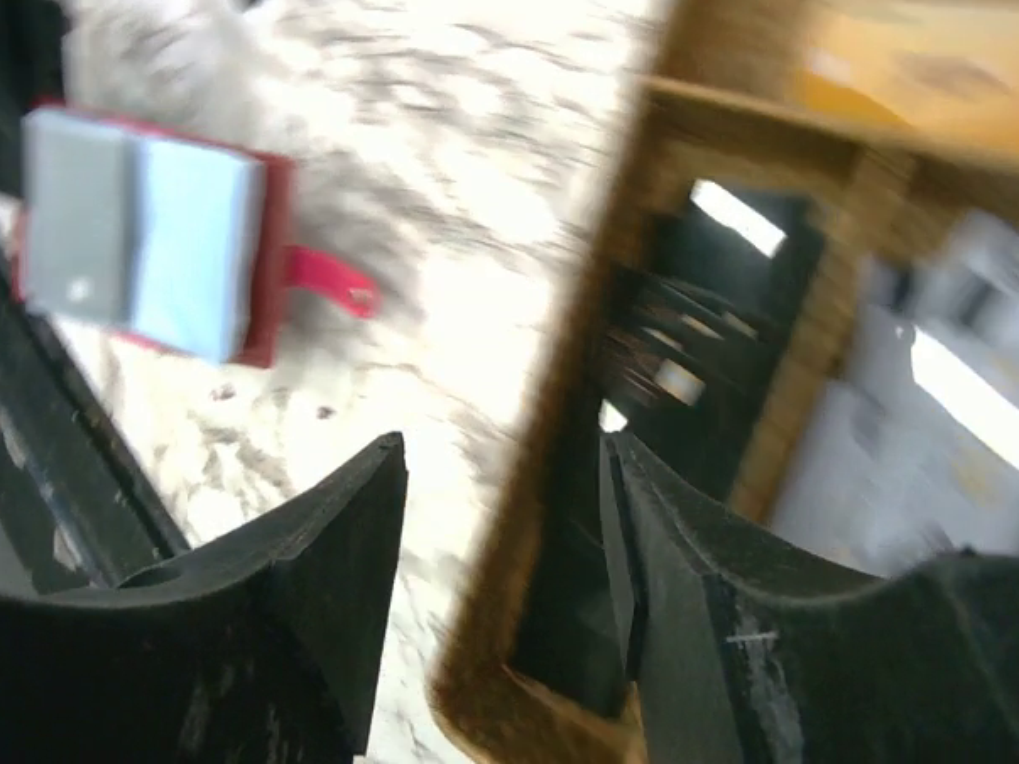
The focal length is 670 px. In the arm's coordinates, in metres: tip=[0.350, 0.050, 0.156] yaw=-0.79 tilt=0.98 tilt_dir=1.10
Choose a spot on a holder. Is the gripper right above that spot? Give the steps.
Holder: at (146, 232)
Going straight down, the gripper lands at: (657, 422)
Error right in the image: about -0.222 m
Error up in the image: about 0.090 m
Image right, in the arm's axes = (cos(yaw), sin(yaw)) = (cos(-0.79), sin(-0.79)) = (0.704, -0.710)
Image up, in the arm's axes = (-sin(yaw), cos(yaw)) = (0.710, 0.704)
Move = error right * image right + error up * image up = -0.222 * (0.704, -0.710) + 0.090 * (0.710, 0.704) = (-0.092, 0.221) m
New position = tip + move = (0.350, 0.050) + (-0.092, 0.221) = (0.258, 0.271) m
Length of the move = sqrt((-0.092)^2 + 0.221^2) = 0.239 m
Lined up (within 0.02 m)? 0.239 >= 0.02, so no
